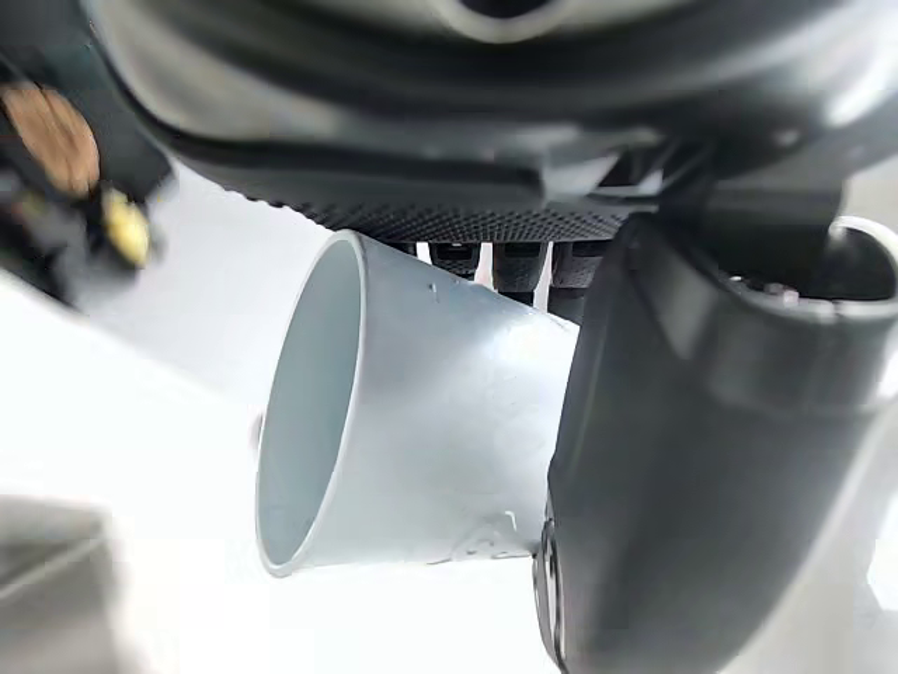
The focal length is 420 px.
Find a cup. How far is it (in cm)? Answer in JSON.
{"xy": [407, 448], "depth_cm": 7.6}
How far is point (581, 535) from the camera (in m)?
0.068
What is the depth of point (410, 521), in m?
0.080
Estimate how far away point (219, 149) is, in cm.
5.5
